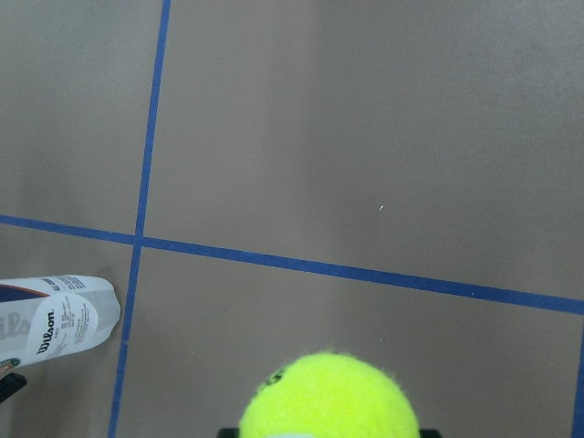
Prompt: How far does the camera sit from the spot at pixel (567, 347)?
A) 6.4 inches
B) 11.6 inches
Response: B

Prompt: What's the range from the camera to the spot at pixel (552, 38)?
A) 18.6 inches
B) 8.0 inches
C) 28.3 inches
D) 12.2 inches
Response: D

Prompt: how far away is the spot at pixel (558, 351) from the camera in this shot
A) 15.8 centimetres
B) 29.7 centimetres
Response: B

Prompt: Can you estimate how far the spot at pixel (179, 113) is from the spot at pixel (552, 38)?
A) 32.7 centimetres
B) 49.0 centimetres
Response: A

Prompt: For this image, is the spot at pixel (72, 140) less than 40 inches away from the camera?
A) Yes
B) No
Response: A

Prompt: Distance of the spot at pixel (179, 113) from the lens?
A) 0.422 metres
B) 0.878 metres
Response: A

